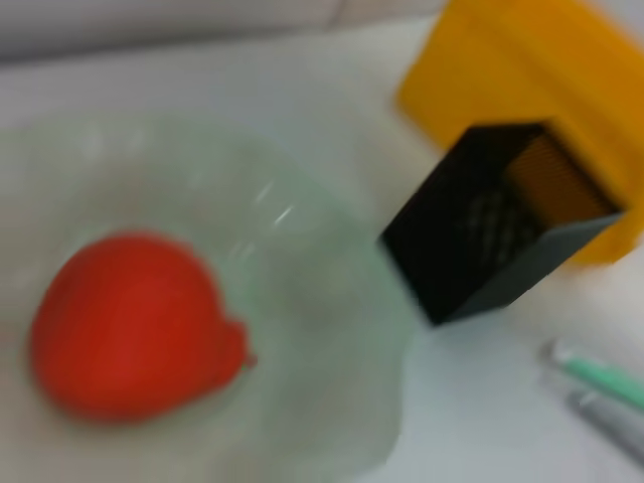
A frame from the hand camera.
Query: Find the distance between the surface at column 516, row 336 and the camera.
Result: 16.0 inches
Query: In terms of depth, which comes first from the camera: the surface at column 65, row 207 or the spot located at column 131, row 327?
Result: the spot located at column 131, row 327
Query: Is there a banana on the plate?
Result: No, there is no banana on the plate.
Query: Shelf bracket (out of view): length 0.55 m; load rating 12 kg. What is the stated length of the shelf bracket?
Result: The stated length of the shelf bracket is 0.55 m.
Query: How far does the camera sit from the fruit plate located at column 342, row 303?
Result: 13.7 inches
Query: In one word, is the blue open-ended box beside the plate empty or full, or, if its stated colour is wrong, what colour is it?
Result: Black
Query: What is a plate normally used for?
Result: Holding or serving food
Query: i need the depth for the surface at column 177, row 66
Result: 16.8 inches
